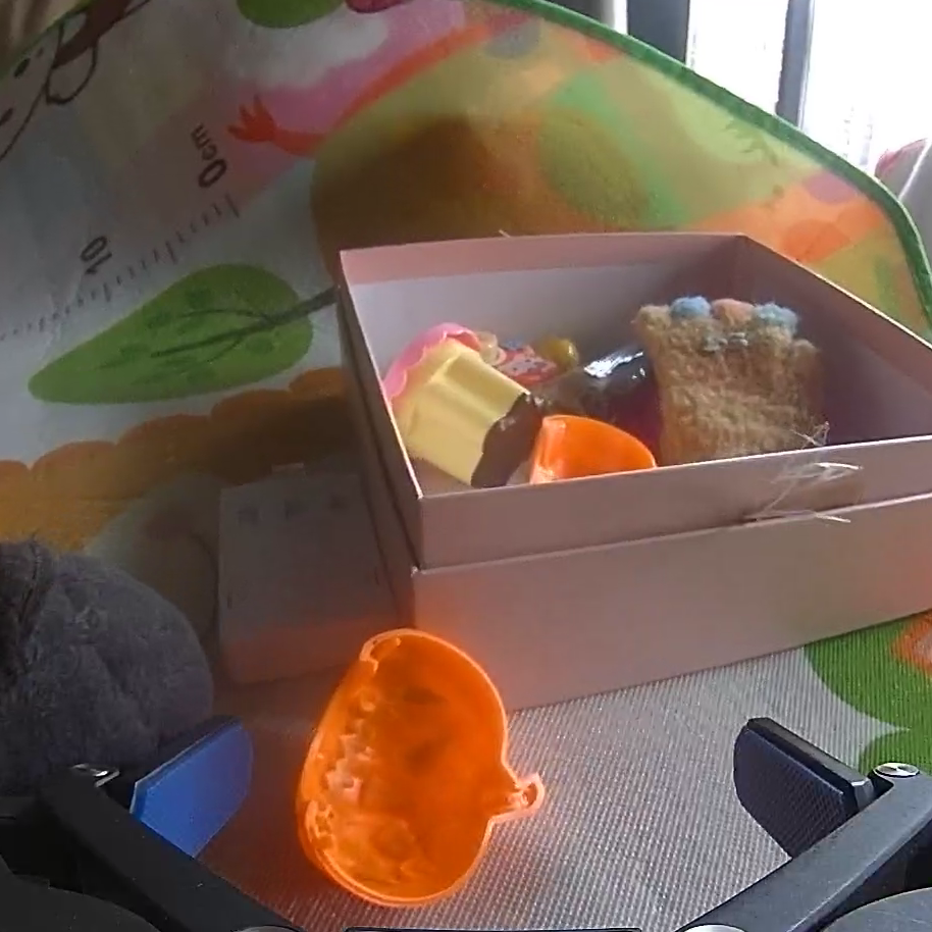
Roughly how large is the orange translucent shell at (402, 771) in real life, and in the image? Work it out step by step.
Real size ≈ 4.4 cm
Edge pixels: (328, 701), (485, 849)
Apparent size = √((485 − 328)² + (849 − 701)²) = 216 px
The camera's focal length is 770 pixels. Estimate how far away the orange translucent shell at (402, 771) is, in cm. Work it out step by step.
Depth = focal length × real size ÷ apparent size = 770 × 4.4 ÷ 216 = 15.7 cm
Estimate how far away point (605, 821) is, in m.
0.167
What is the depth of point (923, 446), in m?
0.177
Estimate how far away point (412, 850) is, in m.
0.145
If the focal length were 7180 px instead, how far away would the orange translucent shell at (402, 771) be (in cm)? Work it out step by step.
Depth = focal length × real size ÷ apparent size = 7180 × 4.4 ÷ 216 = 146.3 cm
